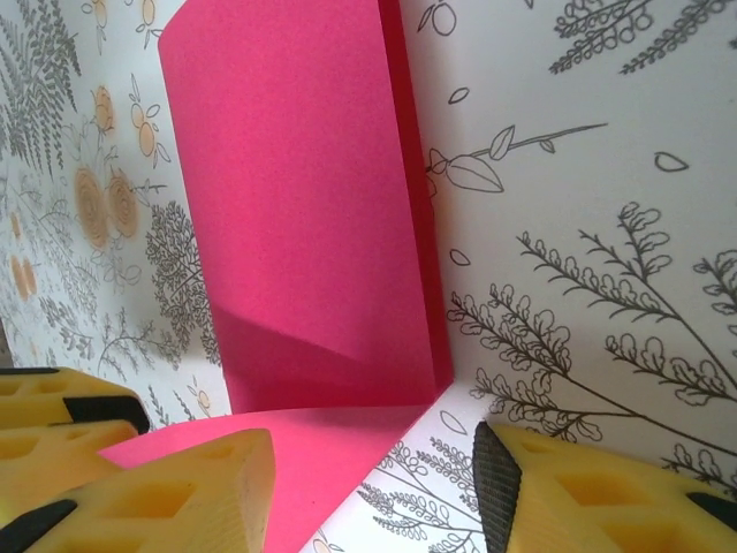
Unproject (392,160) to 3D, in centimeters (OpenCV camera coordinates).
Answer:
(0.4, -2.3, 8.8)

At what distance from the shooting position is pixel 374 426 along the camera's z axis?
106 mm

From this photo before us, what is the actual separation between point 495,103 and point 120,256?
19.1 centimetres

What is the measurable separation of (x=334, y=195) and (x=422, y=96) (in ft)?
0.091

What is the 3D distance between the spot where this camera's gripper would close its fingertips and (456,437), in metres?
0.018

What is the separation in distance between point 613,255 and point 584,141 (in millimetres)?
18

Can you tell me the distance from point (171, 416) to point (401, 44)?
0.632 ft

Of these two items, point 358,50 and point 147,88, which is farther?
point 147,88

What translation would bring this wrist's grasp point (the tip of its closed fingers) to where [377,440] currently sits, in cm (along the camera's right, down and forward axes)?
(0.0, 0.3, 1.3)

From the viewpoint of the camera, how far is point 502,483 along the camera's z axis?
0.251ft

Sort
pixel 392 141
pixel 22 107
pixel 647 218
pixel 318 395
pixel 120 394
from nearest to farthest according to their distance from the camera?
pixel 647 218 < pixel 392 141 < pixel 318 395 < pixel 120 394 < pixel 22 107

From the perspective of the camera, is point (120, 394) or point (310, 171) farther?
point (120, 394)

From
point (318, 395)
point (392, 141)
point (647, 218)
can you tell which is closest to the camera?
point (647, 218)

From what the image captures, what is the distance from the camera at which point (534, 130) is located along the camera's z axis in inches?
2.90

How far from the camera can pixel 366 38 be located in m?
0.086

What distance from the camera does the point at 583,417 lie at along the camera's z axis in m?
0.079

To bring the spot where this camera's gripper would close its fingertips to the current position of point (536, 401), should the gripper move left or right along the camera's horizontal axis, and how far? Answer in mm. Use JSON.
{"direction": "right", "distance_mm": 30}

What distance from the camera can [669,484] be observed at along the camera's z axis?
65 millimetres

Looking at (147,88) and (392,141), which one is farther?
(147,88)

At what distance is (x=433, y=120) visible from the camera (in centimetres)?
8.5

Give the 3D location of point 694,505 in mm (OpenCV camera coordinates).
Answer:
(43, 31, 59)

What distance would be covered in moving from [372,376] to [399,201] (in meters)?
0.040

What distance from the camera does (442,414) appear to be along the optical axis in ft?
0.327

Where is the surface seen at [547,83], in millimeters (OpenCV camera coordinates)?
(28, -31, 71)

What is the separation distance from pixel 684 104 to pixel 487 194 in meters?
0.031

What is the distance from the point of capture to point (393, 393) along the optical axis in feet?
0.327

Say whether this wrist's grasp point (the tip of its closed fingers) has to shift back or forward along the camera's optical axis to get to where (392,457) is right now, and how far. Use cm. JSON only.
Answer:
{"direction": "forward", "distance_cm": 2.0}
